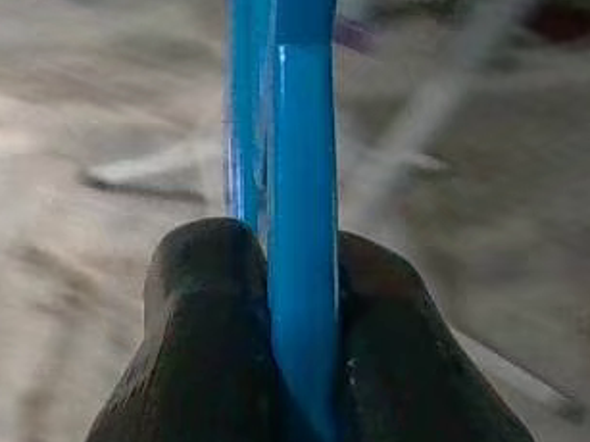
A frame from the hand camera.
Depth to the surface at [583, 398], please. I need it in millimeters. ~1016 mm
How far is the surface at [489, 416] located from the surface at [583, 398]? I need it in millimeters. ~1035 mm
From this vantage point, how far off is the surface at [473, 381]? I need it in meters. ~0.066 m
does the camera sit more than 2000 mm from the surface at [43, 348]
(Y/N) N
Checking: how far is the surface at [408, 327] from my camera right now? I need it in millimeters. ~69 mm
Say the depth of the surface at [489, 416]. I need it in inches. ~2.5 in
